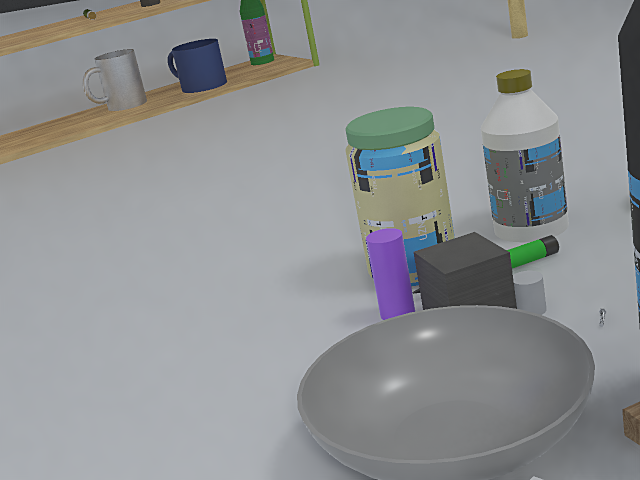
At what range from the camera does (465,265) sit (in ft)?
2.39

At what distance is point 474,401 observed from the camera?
2.132 ft

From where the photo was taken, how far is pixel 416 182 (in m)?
0.80

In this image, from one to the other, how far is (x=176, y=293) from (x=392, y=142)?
269 millimetres

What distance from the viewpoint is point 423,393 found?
668mm

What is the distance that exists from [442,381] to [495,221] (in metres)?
0.27

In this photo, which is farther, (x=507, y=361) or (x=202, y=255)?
(x=202, y=255)

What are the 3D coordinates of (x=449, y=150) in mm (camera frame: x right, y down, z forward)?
(155, -107, 1170)

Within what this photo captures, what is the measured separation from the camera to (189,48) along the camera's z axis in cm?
175.2

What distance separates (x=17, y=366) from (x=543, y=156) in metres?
0.49

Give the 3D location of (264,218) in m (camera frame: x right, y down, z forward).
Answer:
(-0.061, -0.024, 1.071)

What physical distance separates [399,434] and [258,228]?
45.3cm

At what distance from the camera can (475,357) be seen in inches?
26.61

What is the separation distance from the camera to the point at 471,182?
105.3 cm

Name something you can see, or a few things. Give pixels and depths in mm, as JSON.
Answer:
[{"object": "block", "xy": [465, 273], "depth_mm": 727}]

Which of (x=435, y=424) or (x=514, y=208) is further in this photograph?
(x=514, y=208)

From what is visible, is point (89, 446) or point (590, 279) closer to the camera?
point (89, 446)

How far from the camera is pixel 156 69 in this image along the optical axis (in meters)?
2.05
